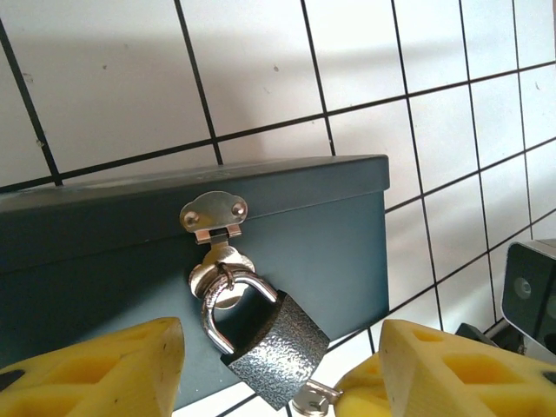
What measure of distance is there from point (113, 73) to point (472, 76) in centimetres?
36.2

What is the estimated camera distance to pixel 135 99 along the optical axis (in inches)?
8.50

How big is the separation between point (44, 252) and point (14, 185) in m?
0.13

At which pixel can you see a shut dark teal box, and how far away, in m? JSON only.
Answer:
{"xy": [347, 226], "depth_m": 0.142}

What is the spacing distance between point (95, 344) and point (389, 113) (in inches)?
12.18

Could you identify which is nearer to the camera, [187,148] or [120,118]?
[120,118]

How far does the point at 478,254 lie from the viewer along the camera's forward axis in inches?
15.98

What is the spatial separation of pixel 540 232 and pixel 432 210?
23.6 cm

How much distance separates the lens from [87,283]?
0.10 metres

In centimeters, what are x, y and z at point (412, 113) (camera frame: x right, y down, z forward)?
(13.3, -9.5, 33.4)

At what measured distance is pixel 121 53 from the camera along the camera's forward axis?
0.21 meters

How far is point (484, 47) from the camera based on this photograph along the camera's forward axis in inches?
14.98

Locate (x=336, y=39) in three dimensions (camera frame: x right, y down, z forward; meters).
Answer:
(0.050, -0.143, 0.285)

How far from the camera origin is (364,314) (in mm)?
154

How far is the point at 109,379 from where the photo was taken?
61mm

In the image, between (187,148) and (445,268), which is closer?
(187,148)

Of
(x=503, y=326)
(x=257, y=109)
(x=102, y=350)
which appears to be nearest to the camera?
(x=102, y=350)

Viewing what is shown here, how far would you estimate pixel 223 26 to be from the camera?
23.9 cm
